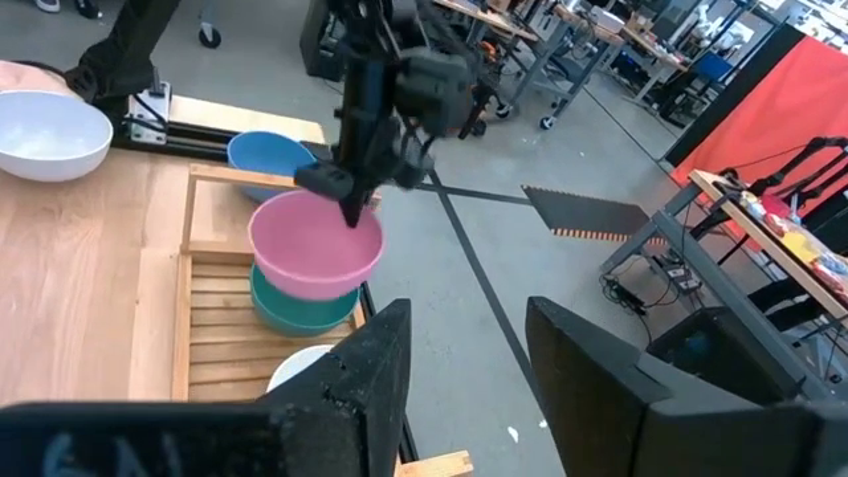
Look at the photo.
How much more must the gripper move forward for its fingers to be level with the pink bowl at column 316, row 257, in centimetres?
38.6 centimetres.
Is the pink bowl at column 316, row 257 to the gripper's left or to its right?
Left.
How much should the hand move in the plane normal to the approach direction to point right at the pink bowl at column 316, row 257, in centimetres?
14.6 centimetres to the left; 14.6 centimetres down.
